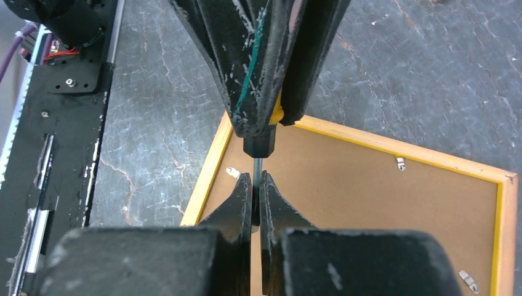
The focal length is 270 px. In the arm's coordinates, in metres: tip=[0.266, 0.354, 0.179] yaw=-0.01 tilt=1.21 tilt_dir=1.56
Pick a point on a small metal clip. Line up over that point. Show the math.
Small metal clip: pixel (463, 274)
Where the gripper would land: (256, 178)
Gap right in the picture ≈ 0.209 m
Gap up in the picture ≈ -0.069 m
Picture right, in the arm's axes = (cos(yaw), sin(yaw)) = (cos(-0.01), sin(-0.01)) = (1.000, -0.010)
Picture up, in the arm's axes = (-sin(yaw), cos(yaw)) = (0.010, 1.000)
Move = gap right * picture right + gap up * picture up = 0.209 * (1.000, -0.010) + (-0.069) * (0.010, 1.000) = (0.208, -0.071) m
New position = tip + move = (0.266, 0.354) + (0.208, -0.071) = (0.474, 0.283) m
Length of the move = sqrt(0.208^2 + (-0.071)^2) = 0.220 m
Already lined up (within 0.02 m)? 0.220 >= 0.02, so no
